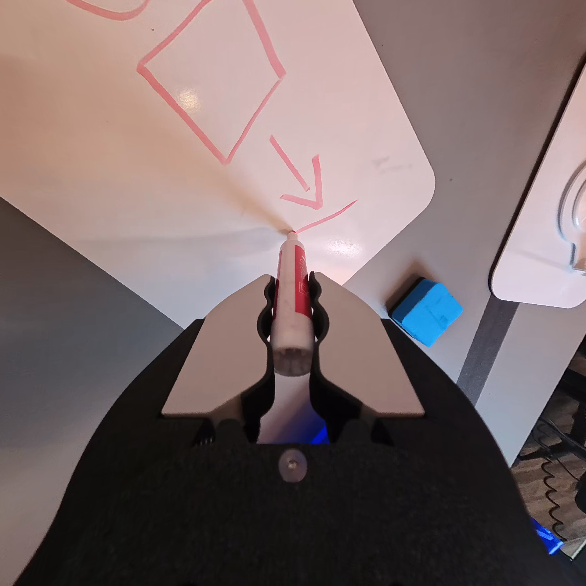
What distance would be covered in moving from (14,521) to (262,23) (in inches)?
16.54

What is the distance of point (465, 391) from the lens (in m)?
0.307

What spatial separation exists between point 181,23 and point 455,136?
200mm

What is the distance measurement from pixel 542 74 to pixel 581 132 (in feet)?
0.225

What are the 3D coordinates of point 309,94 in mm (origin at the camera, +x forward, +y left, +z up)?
(160, -10, 130)

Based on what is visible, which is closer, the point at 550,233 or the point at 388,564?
the point at 388,564

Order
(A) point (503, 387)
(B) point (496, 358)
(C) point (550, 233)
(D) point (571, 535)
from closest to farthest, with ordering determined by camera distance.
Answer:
(C) point (550, 233) < (B) point (496, 358) < (A) point (503, 387) < (D) point (571, 535)

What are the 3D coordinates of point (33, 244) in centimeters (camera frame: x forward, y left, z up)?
(15.1, 15.9, 3.0)

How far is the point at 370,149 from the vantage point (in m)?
0.182

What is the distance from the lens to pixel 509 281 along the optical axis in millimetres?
258

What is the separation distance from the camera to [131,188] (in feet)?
0.502

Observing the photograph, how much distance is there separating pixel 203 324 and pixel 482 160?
0.258 metres

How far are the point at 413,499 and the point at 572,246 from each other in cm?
36.3

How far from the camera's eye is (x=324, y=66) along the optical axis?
0.516ft

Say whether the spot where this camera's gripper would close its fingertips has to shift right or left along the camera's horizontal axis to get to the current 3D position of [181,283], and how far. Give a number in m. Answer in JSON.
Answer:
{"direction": "left", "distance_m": 0.081}

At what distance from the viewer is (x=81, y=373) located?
0.183 m

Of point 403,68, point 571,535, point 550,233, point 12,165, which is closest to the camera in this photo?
point 12,165

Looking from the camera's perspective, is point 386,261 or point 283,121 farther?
point 386,261

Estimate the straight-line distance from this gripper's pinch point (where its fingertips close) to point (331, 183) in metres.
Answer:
0.087

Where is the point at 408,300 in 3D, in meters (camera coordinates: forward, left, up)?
(0.226, -0.106, -0.007)

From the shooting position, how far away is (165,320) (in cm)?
18.6

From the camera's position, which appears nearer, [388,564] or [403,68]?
[388,564]

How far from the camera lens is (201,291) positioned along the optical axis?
18.5 centimetres

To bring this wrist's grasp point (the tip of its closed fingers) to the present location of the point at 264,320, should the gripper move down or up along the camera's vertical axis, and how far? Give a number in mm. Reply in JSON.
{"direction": "down", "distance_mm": 19}

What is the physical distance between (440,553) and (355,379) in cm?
3.7

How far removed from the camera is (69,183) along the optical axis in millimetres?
145

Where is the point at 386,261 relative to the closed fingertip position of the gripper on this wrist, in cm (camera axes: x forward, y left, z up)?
(7.3, -8.3, 2.0)
